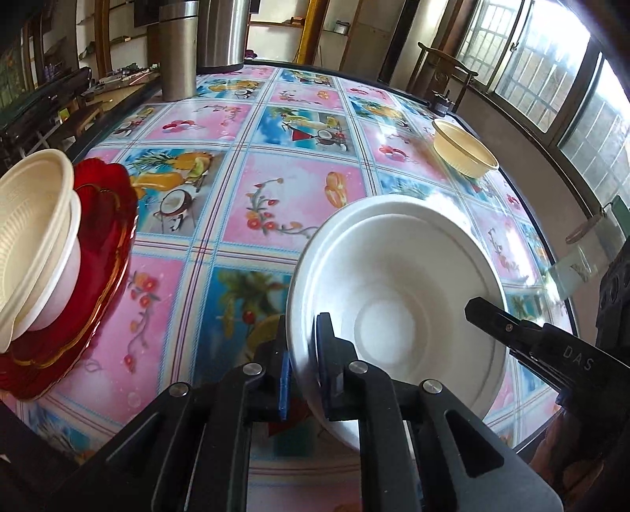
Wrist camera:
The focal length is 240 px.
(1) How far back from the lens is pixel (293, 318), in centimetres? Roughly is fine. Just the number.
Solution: 10
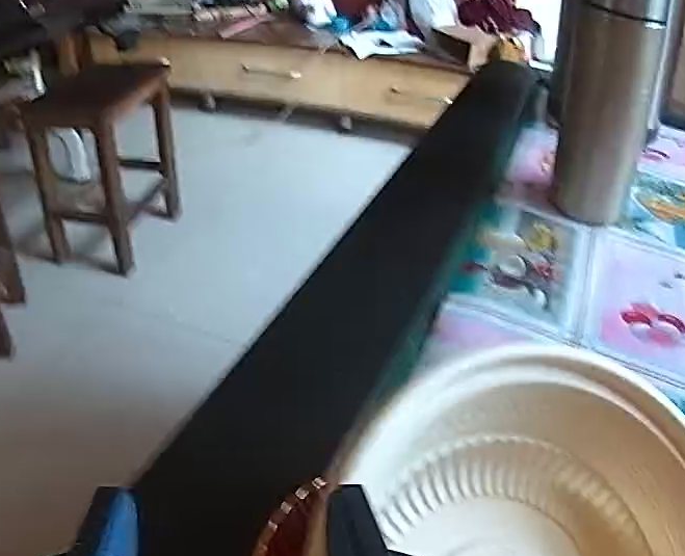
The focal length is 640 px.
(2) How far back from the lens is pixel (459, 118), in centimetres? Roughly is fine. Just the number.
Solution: 59
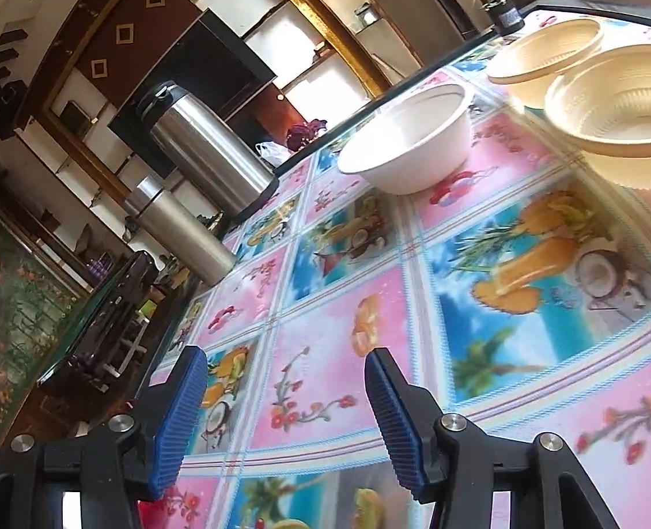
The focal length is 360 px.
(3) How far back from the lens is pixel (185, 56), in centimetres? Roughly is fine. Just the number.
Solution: 198
